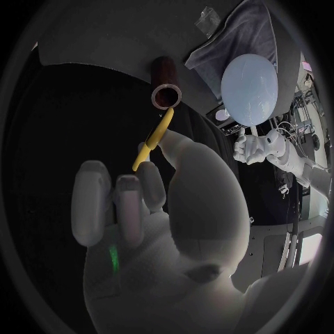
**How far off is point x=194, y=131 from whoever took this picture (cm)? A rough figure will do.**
Around 95 cm.

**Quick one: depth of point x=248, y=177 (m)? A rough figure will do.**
It's 1.79 m away.

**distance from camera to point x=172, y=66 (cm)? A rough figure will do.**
Around 21 cm.

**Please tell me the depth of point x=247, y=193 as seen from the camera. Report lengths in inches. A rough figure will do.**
Somewhere near 69 in.

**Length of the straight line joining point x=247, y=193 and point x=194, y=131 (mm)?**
Looks like 2078 mm.

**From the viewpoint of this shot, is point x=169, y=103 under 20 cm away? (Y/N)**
N

